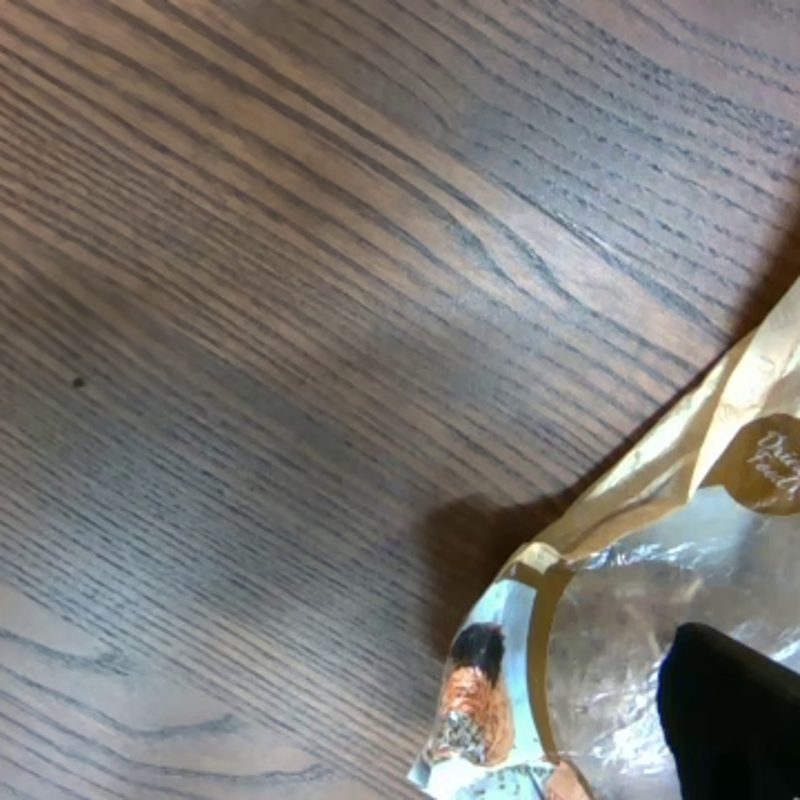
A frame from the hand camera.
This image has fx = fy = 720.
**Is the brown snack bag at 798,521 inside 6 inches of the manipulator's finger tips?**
yes

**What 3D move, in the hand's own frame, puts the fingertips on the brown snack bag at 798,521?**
right: 4.3 inches; down: 0.9 inches; forward: 2.4 inches

